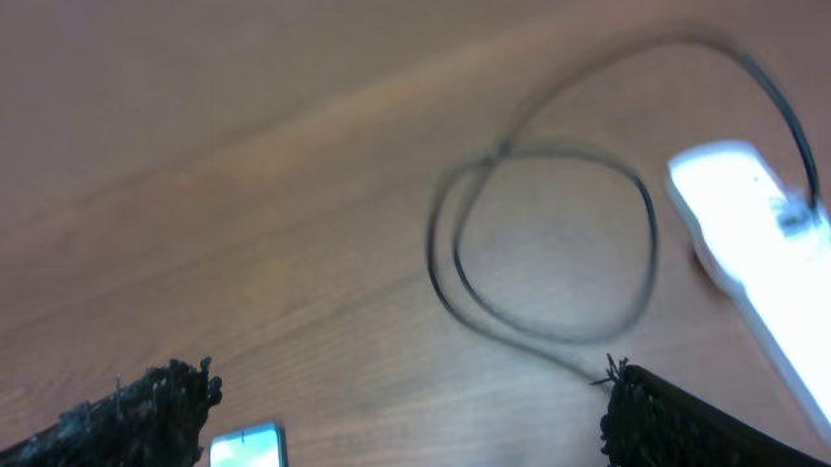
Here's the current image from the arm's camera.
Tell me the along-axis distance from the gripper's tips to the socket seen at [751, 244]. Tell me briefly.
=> Something like 6.9 inches.
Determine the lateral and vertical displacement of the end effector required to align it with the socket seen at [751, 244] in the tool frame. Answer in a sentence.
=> Go 8.7 inches right and 1.9 inches down.
